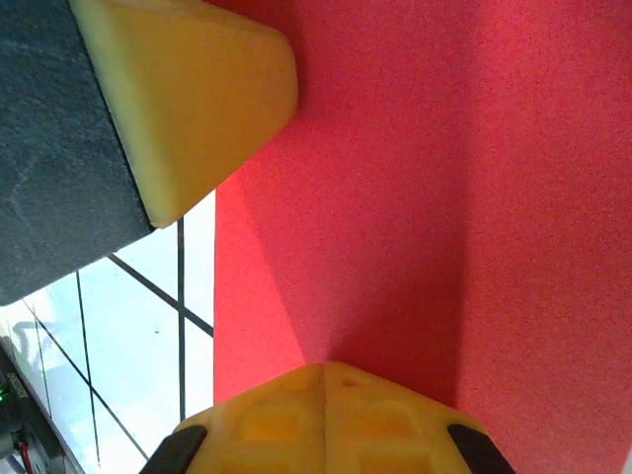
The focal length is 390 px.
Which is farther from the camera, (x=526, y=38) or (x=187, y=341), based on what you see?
(x=187, y=341)

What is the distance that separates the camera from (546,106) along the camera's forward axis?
0.055m

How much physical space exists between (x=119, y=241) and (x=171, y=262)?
2.73 inches

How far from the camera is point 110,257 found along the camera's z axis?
0.559ft

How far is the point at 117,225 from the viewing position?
6.5 cm

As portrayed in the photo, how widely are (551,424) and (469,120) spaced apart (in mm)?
51

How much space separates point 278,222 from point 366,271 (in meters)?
0.026

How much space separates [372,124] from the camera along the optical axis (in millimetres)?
73

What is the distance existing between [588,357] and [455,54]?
0.051 m

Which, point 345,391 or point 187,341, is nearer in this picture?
point 345,391

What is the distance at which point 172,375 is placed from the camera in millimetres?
152

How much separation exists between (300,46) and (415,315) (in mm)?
59

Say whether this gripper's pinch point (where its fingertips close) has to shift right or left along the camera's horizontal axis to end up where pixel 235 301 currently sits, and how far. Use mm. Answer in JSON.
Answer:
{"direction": "left", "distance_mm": 25}

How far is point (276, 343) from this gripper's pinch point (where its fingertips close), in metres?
0.019

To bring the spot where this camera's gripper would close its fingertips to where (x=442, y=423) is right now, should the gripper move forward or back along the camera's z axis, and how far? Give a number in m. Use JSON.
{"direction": "back", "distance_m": 0.029}

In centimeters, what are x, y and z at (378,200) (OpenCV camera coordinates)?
(1.2, -0.8, 7.6)

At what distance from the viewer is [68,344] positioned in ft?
0.793

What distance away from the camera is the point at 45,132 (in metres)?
0.054

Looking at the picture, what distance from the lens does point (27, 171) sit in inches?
2.21

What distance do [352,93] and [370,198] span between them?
0.021 metres

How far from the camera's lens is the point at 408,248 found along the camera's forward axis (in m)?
0.074

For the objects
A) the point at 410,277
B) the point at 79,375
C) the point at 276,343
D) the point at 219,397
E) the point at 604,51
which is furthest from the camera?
the point at 79,375

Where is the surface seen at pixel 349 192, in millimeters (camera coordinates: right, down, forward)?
(7, -10, 80)

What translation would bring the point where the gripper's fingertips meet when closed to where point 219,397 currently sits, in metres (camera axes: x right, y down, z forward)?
(-0.034, 0.018, 0.037)

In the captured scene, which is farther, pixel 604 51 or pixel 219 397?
pixel 219 397

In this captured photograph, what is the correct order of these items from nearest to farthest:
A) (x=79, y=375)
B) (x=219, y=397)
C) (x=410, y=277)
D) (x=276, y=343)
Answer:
(x=410, y=277) < (x=276, y=343) < (x=219, y=397) < (x=79, y=375)

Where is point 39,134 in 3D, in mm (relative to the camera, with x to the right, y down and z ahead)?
(-38, -15, 54)
